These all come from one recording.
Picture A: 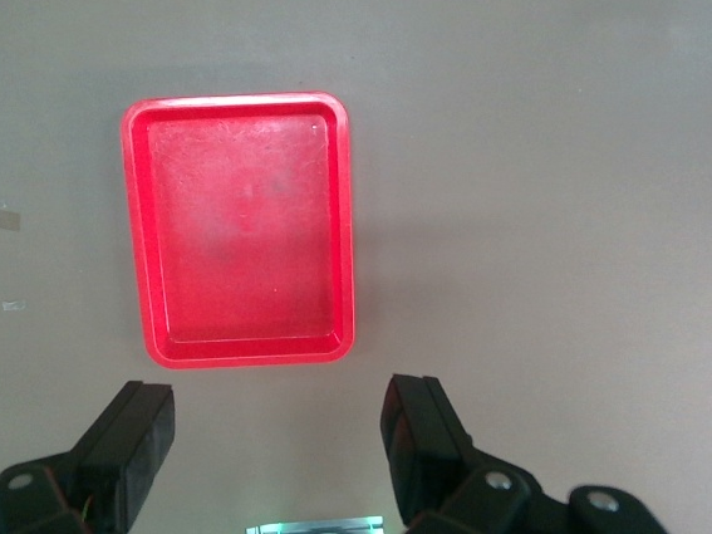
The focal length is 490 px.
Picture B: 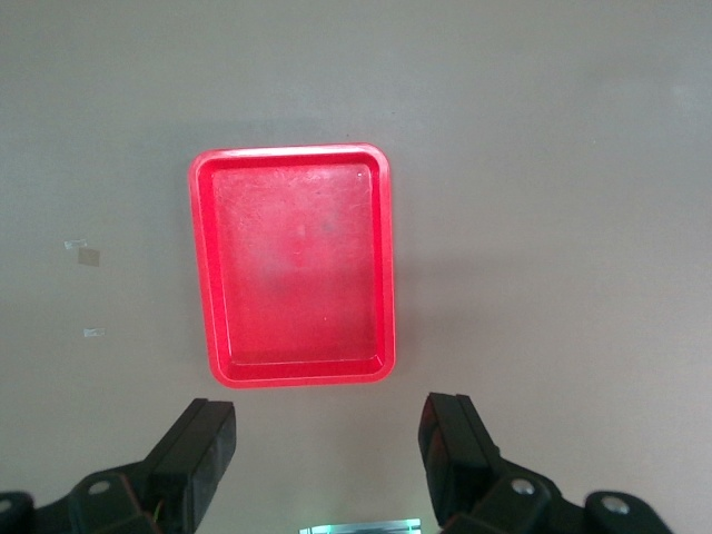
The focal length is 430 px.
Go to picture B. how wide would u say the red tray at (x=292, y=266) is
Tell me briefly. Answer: Somewhere near 26.7 centimetres.
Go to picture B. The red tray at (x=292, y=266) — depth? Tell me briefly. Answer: Approximately 61.6 centimetres.
